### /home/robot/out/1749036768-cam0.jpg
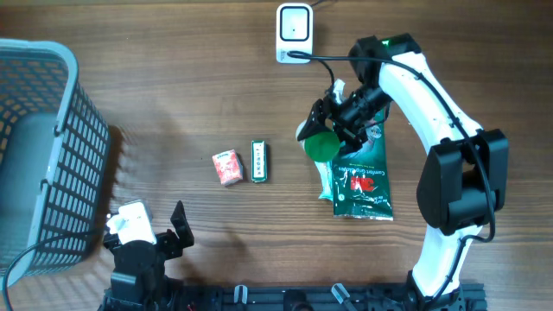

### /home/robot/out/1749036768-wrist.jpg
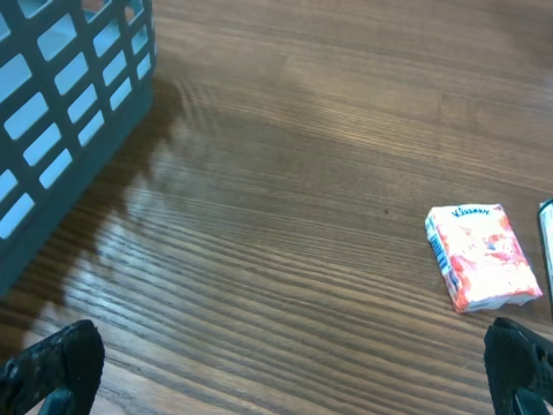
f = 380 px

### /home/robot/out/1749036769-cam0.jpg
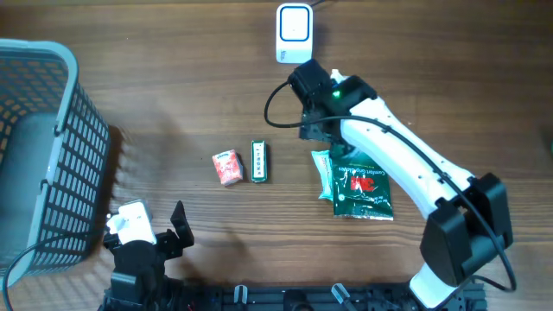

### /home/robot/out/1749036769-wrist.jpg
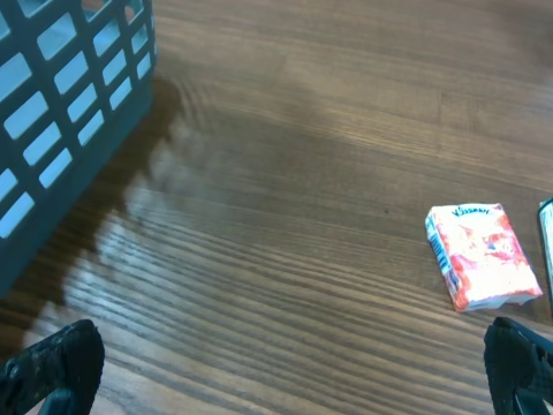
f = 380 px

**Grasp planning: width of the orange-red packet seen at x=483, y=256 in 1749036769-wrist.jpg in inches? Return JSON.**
{"answer_in": 2.1}

